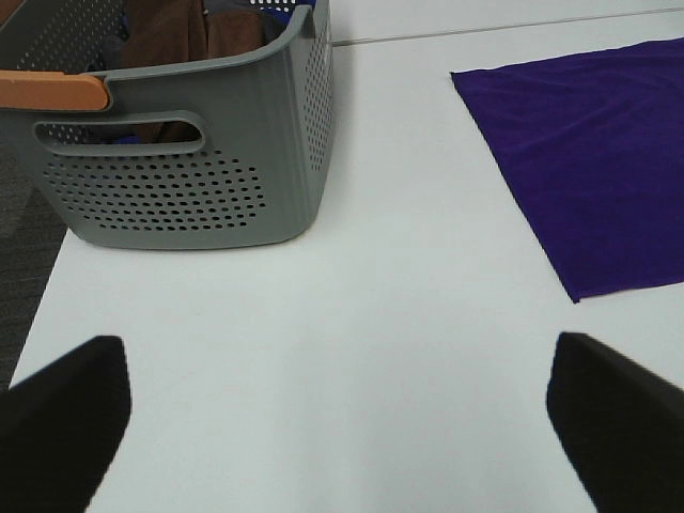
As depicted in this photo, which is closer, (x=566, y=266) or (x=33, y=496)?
(x=33, y=496)

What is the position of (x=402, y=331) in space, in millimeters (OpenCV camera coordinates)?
(48, 75, 403)

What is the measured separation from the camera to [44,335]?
43.2 cm

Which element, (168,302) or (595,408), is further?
(168,302)

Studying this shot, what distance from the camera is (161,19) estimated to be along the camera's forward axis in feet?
1.788

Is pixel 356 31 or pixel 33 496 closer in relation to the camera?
pixel 33 496

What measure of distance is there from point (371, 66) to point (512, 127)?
19.5cm

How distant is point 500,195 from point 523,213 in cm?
2.9

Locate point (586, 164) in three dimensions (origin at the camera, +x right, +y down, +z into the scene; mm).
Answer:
(231, -65, 499)

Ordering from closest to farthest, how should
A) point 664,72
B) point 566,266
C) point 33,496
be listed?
1. point 33,496
2. point 566,266
3. point 664,72

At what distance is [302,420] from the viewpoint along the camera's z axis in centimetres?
36.6

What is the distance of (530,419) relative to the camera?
1.155 feet

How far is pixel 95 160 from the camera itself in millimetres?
391

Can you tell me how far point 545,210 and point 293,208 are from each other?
8.74 inches

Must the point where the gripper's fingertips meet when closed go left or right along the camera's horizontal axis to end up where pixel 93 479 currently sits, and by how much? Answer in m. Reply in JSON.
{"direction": "left", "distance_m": 0.048}

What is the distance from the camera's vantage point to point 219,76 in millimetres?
335

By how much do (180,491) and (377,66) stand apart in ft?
1.631

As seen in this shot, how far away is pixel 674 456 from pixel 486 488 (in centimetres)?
27.7

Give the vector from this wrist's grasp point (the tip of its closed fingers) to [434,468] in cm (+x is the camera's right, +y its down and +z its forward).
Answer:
(6.0, 11.8, 21.7)

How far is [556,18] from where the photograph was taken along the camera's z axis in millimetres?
674

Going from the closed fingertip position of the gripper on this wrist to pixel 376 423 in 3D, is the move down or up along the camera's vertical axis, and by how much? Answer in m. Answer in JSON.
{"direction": "down", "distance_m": 0.098}

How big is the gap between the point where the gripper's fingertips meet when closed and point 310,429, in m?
0.262

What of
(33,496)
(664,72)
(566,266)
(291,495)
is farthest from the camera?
(664,72)

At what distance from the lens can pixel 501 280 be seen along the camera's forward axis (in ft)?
1.398

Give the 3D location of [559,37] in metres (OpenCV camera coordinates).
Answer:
(0.266, -0.237, 0.646)

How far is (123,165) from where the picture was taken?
1.289 ft

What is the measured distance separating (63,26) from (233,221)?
26.2cm
